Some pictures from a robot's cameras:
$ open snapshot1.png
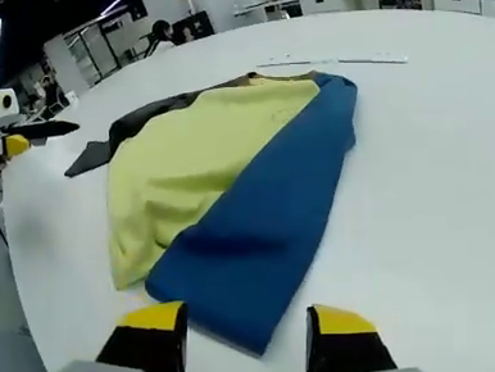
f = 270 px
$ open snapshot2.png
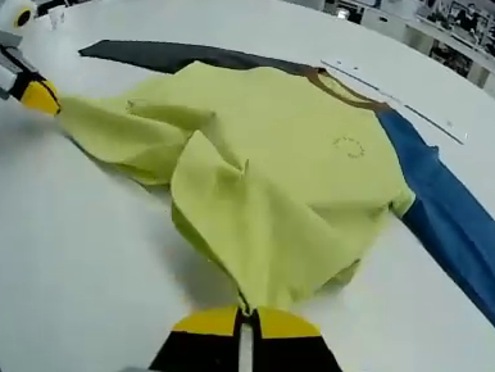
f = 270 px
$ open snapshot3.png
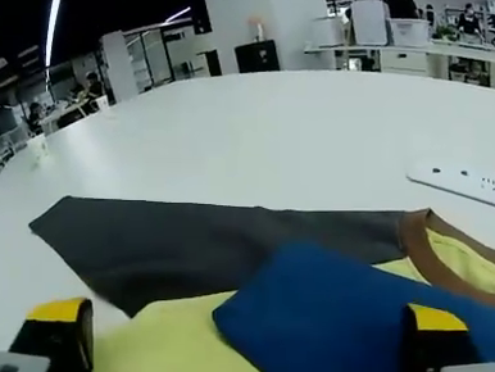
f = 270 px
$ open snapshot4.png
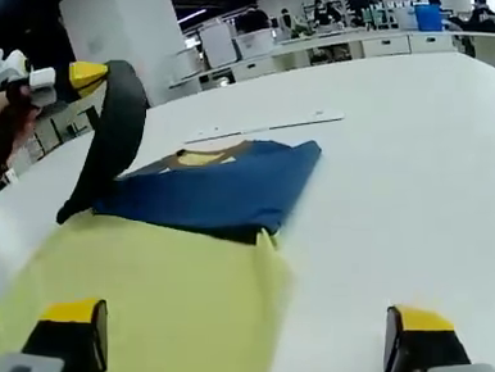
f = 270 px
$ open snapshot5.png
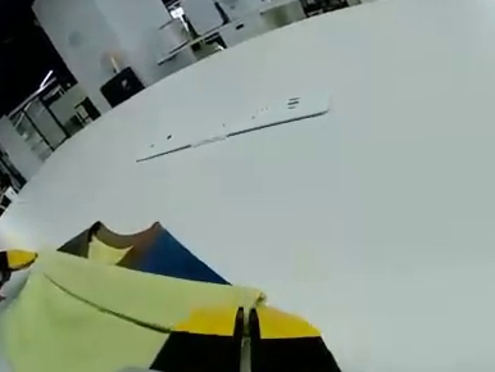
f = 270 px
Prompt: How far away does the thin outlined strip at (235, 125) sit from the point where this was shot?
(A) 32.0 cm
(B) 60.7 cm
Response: A

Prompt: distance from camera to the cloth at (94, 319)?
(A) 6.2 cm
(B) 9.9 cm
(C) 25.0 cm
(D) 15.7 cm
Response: D

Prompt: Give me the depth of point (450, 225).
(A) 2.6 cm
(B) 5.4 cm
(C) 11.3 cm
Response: C

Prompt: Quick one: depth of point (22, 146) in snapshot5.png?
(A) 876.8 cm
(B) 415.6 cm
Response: B

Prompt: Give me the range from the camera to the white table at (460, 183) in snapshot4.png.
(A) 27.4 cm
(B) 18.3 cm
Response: B

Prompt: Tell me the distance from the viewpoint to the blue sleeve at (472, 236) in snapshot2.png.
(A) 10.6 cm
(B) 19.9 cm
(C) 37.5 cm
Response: B

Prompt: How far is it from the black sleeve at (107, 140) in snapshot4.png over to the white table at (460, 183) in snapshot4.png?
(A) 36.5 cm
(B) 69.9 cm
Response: A

